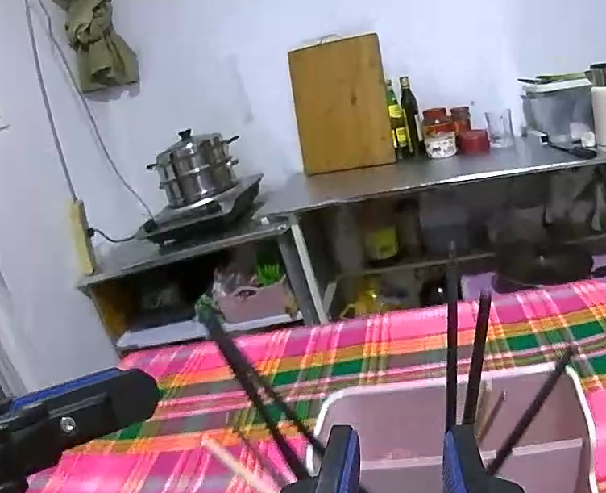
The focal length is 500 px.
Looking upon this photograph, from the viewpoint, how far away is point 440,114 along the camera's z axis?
1.56 meters

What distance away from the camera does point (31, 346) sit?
131.1cm

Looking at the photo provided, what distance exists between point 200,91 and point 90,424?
1.75m

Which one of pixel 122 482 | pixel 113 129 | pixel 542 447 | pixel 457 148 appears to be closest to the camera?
pixel 542 447

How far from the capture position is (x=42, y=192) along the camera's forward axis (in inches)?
55.67

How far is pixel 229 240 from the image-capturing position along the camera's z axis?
1363mm

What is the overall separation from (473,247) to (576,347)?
1153 millimetres

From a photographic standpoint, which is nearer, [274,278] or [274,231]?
[274,231]

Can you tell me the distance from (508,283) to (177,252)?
0.97 metres

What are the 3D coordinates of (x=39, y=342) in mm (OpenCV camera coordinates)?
(-812, 254, 1338)

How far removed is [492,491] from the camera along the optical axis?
0.08 meters

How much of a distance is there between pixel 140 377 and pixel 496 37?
1.65m

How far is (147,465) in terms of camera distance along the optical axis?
1.649 feet

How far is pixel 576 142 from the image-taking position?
126.2cm

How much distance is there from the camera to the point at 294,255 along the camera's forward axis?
4.535ft

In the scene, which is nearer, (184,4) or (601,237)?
(601,237)

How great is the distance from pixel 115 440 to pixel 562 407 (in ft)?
1.74

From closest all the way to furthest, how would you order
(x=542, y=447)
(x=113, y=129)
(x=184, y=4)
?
(x=542, y=447), (x=184, y=4), (x=113, y=129)

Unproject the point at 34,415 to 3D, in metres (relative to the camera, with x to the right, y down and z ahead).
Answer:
(-0.087, 0.048, 0.133)

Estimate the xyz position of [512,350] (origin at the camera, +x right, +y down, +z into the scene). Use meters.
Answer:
(0.230, 0.113, 0.506)

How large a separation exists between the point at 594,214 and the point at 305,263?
37.77 inches

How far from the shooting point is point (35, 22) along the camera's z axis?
1.41 metres

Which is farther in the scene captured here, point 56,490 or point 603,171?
point 603,171
